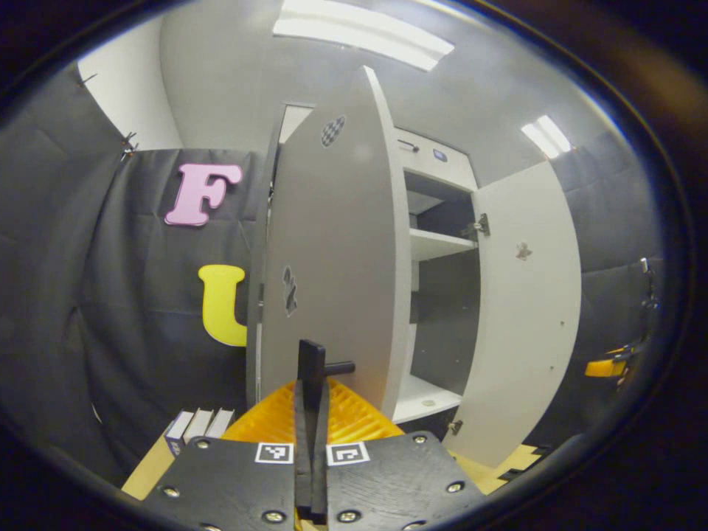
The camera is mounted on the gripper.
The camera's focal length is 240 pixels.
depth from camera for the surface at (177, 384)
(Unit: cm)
It's about 47.5cm away.

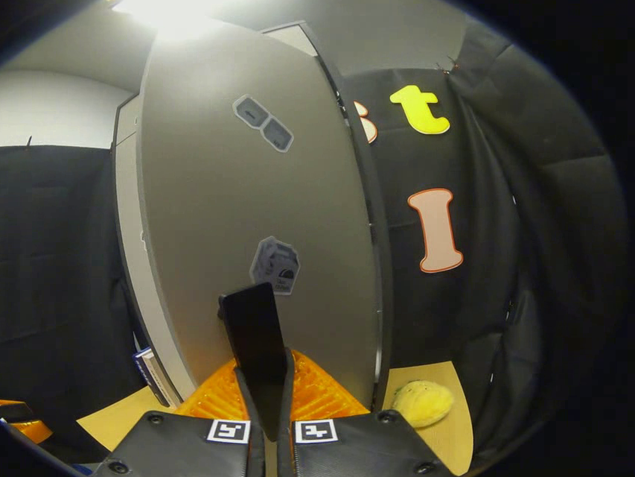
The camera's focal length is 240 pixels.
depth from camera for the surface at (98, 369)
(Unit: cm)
It's about 66.8cm away.

